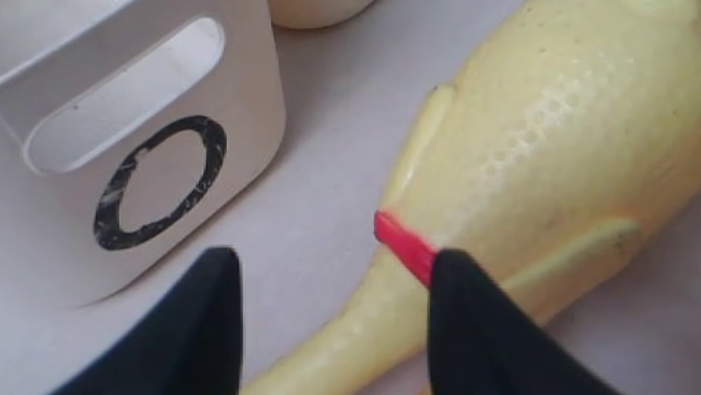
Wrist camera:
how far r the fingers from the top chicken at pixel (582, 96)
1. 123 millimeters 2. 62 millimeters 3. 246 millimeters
1
